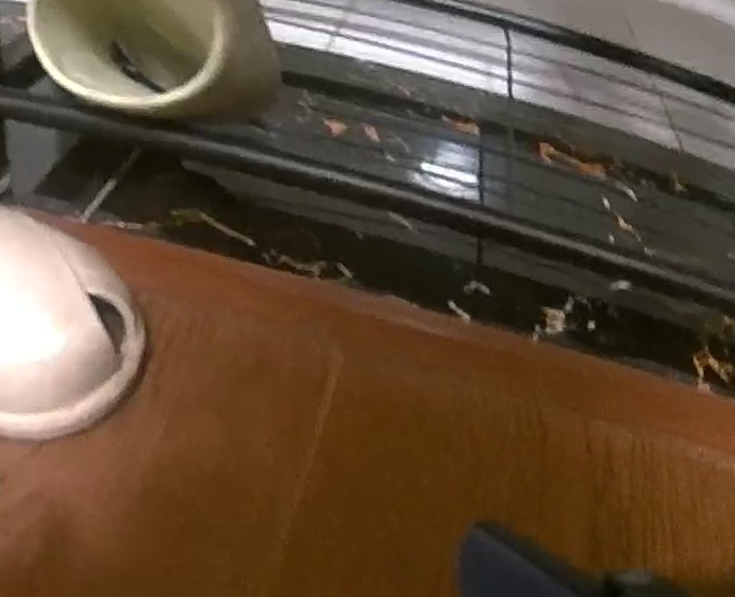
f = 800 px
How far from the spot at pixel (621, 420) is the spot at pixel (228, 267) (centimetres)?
about 19 centimetres
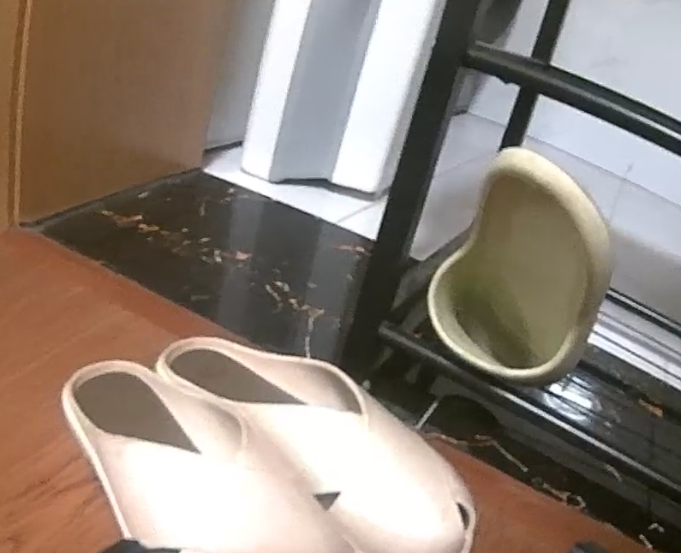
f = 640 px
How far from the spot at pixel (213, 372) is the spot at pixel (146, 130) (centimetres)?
about 38 centimetres
